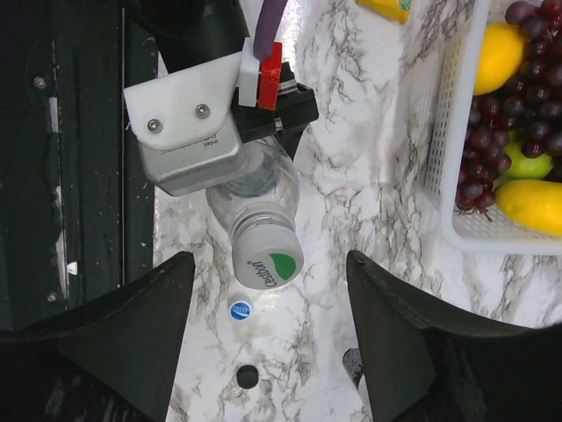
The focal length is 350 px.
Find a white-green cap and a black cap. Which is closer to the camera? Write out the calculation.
White-green cap: pixel (268, 258), depth ~ 14.8 cm
Black cap: pixel (248, 377), depth ~ 46.1 cm
Comparison: 14.8 < 46.1
Closer: white-green cap
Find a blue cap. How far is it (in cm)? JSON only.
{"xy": [240, 309], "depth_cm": 43.1}
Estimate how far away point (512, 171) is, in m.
0.380
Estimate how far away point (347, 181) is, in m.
0.424
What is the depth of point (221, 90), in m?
0.139
